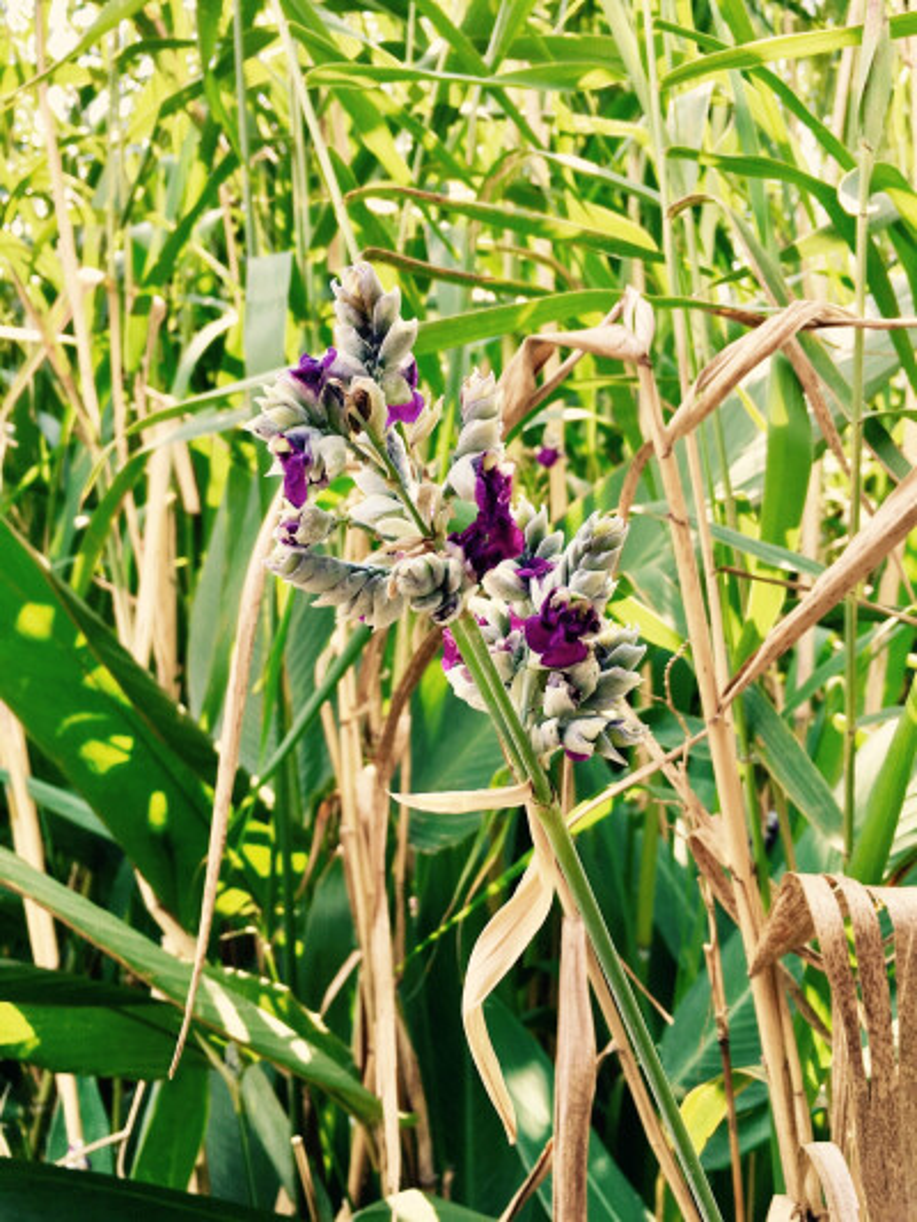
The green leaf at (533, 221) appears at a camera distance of 100.6 cm.
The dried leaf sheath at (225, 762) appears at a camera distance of 79.9 cm.
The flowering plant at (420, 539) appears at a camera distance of 64.3 cm.
